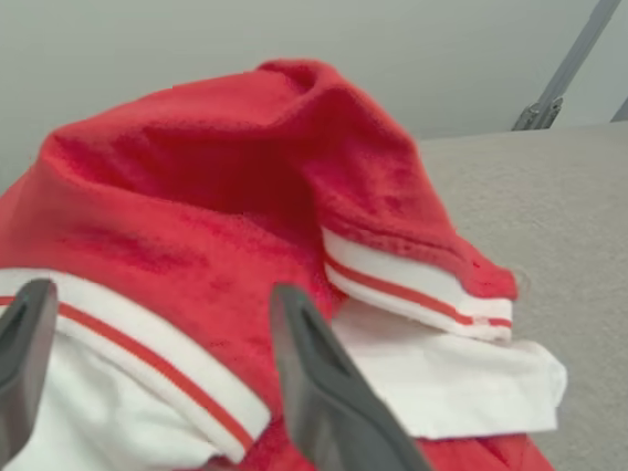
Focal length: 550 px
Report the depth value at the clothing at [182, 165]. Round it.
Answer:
15 cm
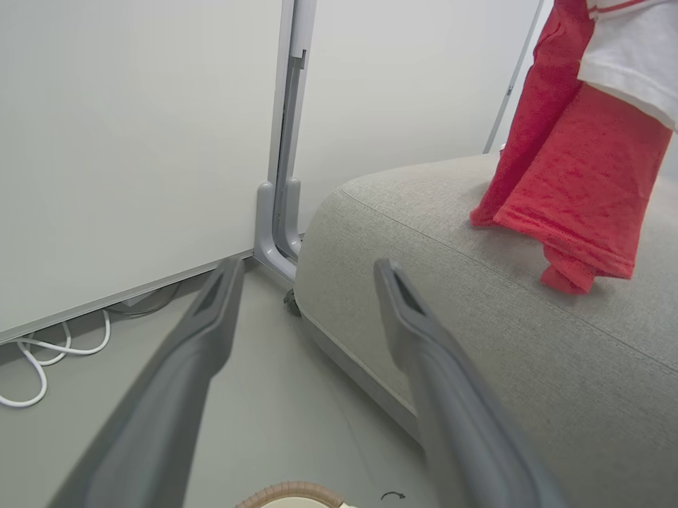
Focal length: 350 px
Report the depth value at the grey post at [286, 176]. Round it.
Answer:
77 cm
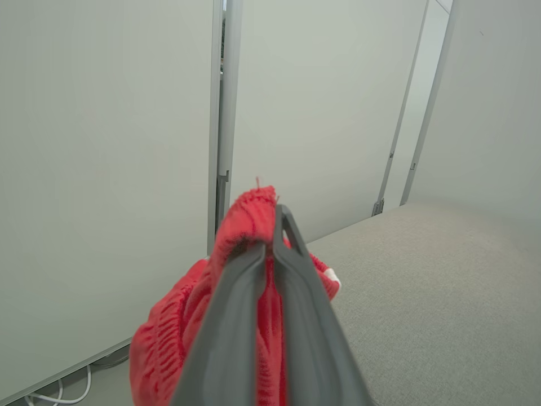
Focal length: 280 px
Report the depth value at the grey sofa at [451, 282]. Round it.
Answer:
61 cm
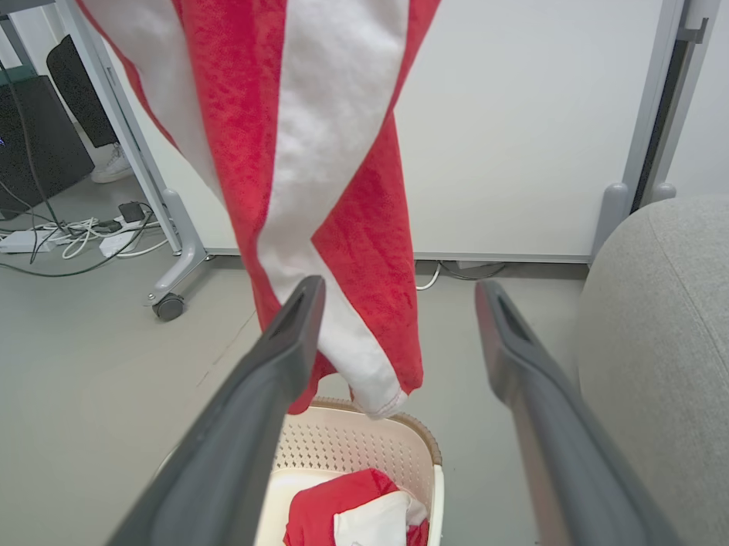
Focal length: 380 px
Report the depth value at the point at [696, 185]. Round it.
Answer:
60 cm
